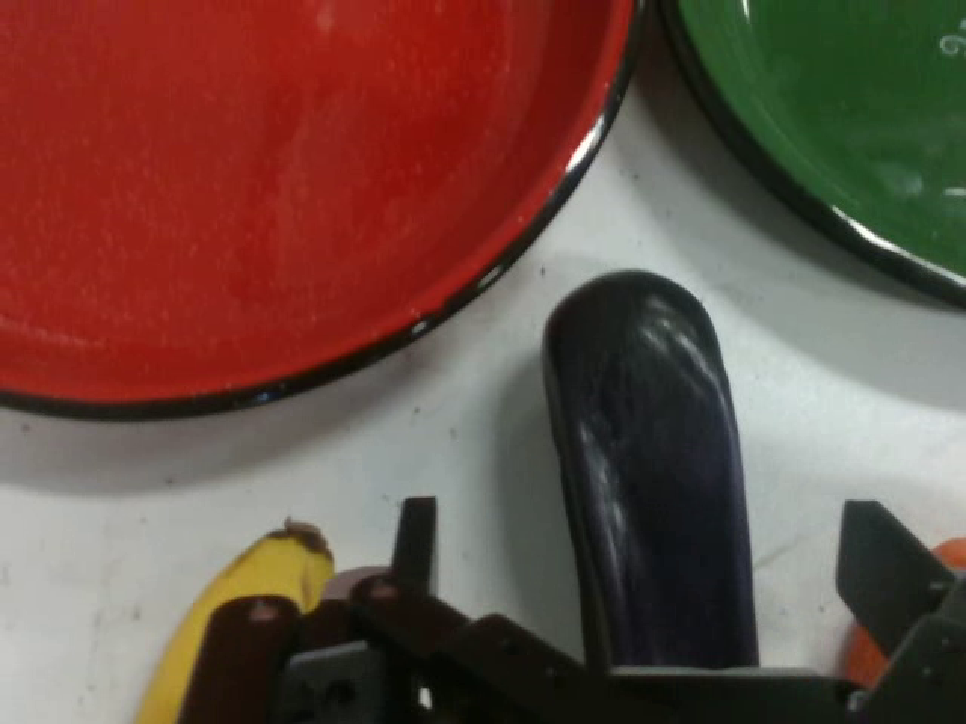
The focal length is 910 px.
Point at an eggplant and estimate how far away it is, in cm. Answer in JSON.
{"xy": [651, 439], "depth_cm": 19.0}
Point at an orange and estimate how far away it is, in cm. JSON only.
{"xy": [864, 655], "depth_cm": 21.0}
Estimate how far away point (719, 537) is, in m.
0.183
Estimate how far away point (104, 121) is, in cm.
25.5
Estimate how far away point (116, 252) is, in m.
0.245
